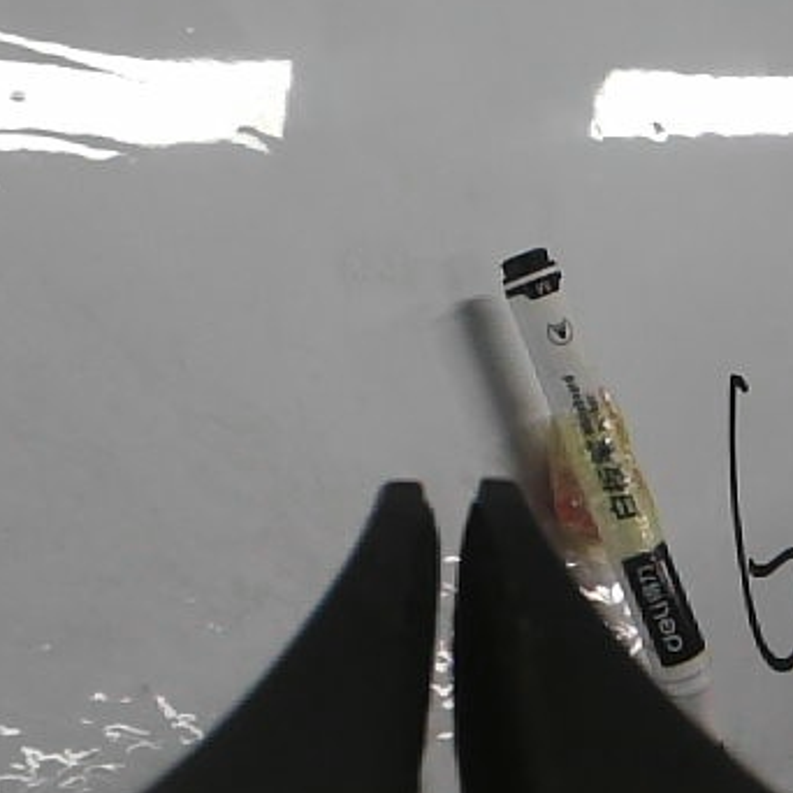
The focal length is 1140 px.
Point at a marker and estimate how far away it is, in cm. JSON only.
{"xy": [601, 495], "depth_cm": 29.4}
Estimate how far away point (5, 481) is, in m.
0.237
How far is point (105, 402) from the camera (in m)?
0.252
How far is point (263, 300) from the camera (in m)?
0.280
